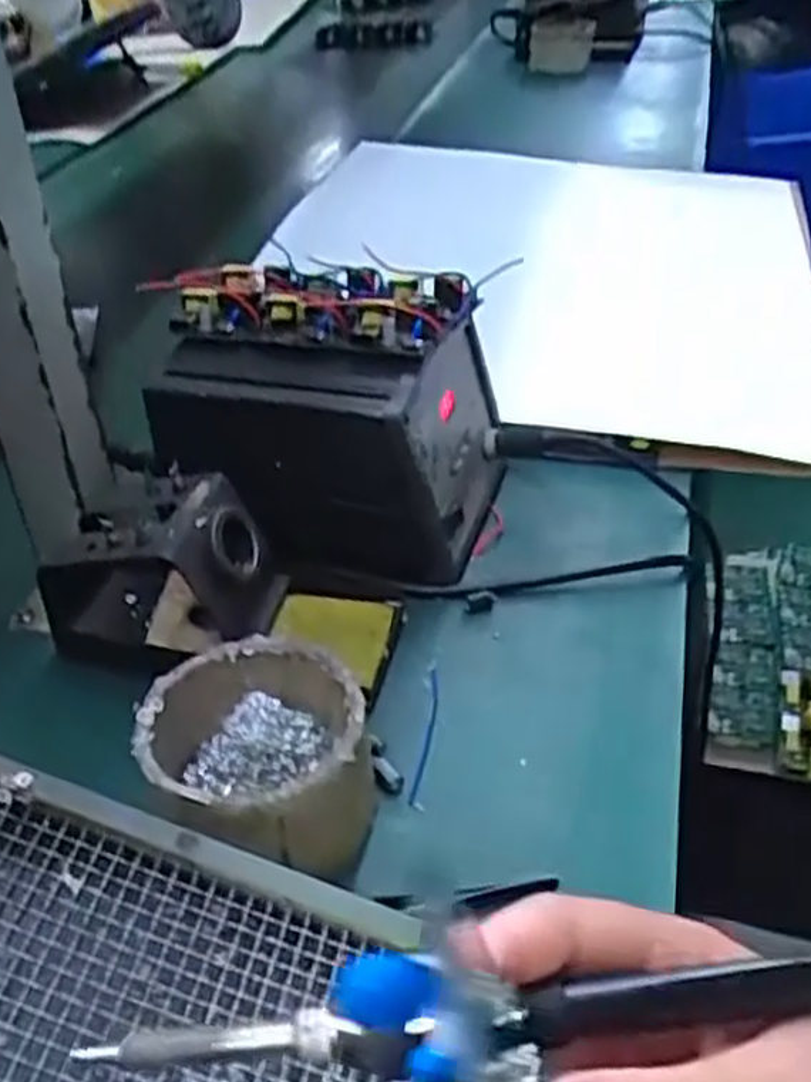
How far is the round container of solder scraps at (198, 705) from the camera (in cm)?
40.1
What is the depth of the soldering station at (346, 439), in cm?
56.1
